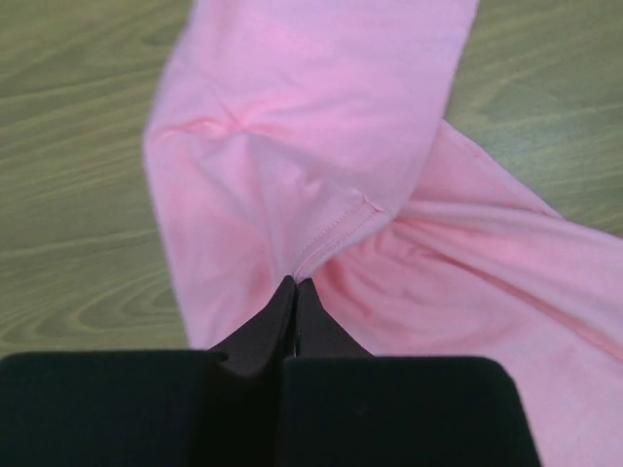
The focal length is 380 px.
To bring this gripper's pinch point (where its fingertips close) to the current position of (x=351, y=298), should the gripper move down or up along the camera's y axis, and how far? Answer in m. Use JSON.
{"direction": "down", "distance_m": 0.021}

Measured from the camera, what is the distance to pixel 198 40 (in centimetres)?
23.5

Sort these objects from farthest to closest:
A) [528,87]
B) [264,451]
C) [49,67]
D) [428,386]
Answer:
[49,67] > [528,87] > [264,451] > [428,386]

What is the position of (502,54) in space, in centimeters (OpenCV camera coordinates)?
(11.2, -10.9, 22.3)

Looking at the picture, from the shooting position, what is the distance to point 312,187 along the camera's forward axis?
0.223 metres

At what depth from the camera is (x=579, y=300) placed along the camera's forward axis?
0.229m

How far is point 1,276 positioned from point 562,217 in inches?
14.87

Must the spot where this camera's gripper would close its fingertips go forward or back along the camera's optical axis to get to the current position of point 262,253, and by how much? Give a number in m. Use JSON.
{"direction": "forward", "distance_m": 0.091}

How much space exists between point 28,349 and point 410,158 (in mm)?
297

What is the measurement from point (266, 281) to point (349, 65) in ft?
0.466

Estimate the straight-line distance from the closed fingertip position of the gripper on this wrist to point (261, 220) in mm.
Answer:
95

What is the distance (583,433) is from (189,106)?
0.319m

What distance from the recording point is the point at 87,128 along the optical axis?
252 mm

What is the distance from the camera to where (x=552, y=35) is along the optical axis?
220mm

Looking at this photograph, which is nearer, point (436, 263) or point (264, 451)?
point (264, 451)

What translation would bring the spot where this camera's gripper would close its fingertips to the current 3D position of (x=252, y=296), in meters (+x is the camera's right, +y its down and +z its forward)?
(-0.034, 0.020, 0.095)

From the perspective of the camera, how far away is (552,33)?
22.0 centimetres

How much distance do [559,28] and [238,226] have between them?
0.732 ft

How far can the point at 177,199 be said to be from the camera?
0.244 meters

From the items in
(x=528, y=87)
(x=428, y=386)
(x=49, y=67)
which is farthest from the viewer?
(x=49, y=67)

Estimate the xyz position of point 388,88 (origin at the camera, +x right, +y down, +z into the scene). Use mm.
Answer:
(45, -91, 228)

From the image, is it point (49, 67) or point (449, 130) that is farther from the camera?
point (49, 67)

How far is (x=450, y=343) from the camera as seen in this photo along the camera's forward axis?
0.237m

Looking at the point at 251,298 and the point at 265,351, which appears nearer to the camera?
the point at 265,351

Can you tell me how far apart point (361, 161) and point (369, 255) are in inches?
2.26

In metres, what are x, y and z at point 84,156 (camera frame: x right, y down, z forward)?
(-0.155, -0.056, 0.254)

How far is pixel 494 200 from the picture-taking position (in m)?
0.231
